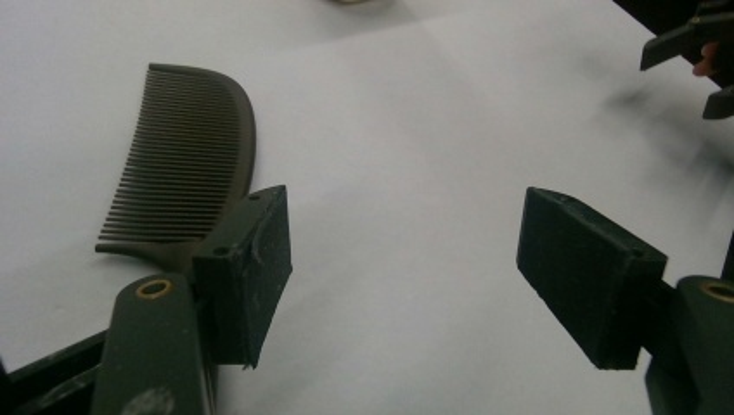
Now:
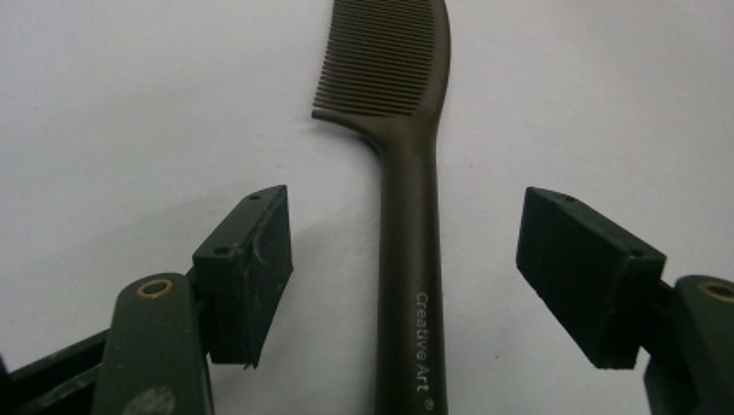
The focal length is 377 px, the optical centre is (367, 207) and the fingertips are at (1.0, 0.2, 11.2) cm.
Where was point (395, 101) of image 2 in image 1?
[190, 222]
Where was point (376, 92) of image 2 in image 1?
[171, 215]
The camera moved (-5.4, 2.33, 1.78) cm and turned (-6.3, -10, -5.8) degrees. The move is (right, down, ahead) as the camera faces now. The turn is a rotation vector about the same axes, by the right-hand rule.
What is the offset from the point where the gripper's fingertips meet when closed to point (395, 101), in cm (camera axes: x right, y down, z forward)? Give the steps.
In image 1: (190, 222)
Lens distortion: small
Without the rotation = (190, 222) rotated by (6.3, 10, 5.8) degrees = (266, 167)
Parallax in x = 266 - 395 = -129 px
Pixels from centre = 266 - 367 = -101 px
Depth = (focal length * move right - pixels from centre * move ahead) / parallax = (377 * (-5.4) - (-101) * 1.78) / (-129) = (-2035.8 - (-179.78)) / (-129) = -1856.02 / (-129) = 14.4 cm
Right of the camera = (x - centre x) * depth / focal length = (395 - 367) * 14.4 / 377 = 1.1 cm
Down from the camera = (y - centre y) * depth / focal length = (101 - 207) * 14.4 / 377 = -4.0 cm
From the fingertips = (right, down, depth) - fingertips = (1.1, -4.0, 14.4) - (1.0, 0.2, 11.2) = (0.1, -4.2, 3.2) cm
Between the fingers? no
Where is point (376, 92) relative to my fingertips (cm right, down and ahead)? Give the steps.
In image 1: (171, 215)
Lens distortion: small
Without the rotation = (171, 215) rotated by (6.3, 10, 5.8) degrees = (250, 159)
Parallax in x = 250 - 376 = -126 px
Pixels from centre = 250 - 367 = -117 px
Depth = (focal length * move right - pixels from centre * move ahead) / parallax = (377 * (-5.4) - (-117) * 1.78) / (-126) = (-2035.8 - (-208.26)) / (-126) = -1827.54 / (-126) = 14.5 cm
Right of the camera = (x - centre x) * depth / focal length = (376 - 367) * 14.5 / 377 = 0.3 cm
Down from the camera = (y - centre y) * depth / focal length = (92 - 207) * 14.5 / 377 = -4.4 cm
From the fingertips = (right, down, depth) - fingertips = (0.3, -4.4, 14.5) - (1.0, 0.2, 11.2) = (-0.7, -4.6, 3.3) cm
Between the fingers? no
